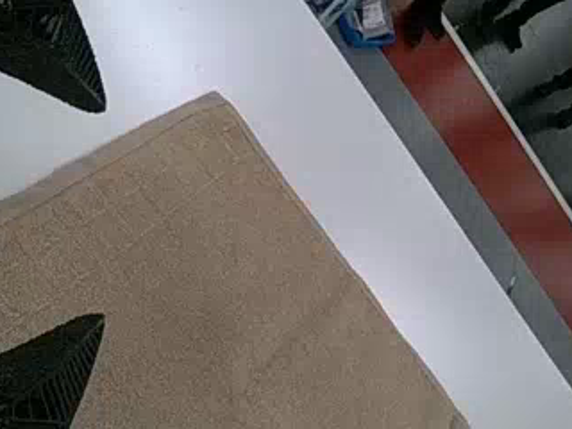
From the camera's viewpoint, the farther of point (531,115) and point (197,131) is point (531,115).
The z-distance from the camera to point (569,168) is 311 centimetres.
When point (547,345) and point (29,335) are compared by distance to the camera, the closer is point (29,335).
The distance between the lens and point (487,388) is 45 centimetres.
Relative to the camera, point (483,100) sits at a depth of 264 centimetres.
